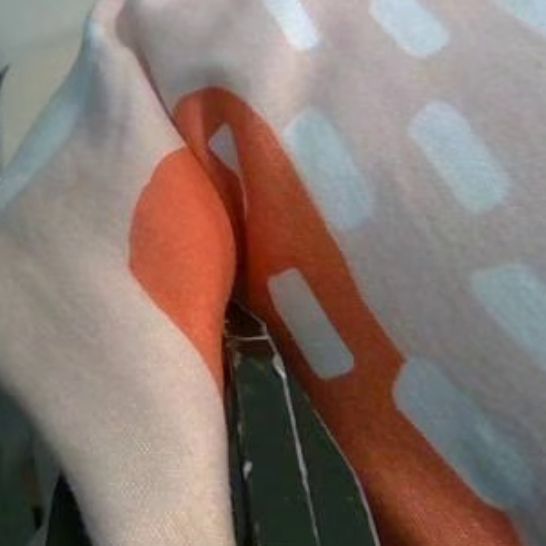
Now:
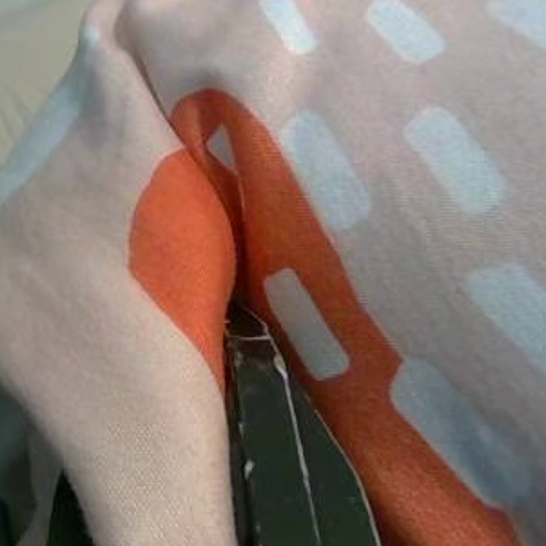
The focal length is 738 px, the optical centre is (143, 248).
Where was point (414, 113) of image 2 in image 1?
moved
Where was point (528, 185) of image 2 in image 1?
moved
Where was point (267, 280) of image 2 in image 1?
moved
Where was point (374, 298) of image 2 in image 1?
moved
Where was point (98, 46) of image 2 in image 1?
moved
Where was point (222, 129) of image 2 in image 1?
moved
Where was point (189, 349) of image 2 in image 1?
moved
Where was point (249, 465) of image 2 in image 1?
on the gripper
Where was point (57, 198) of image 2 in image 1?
moved
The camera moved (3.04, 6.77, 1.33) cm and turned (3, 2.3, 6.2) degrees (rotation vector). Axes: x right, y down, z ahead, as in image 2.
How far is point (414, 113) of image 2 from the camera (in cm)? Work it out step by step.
In image 1: it moved, so can't triangulate
Depth by eye ≈ 9.7 cm
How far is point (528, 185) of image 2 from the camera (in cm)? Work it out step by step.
In image 1: it moved, so can't triangulate
Depth by eye ≈ 8.6 cm
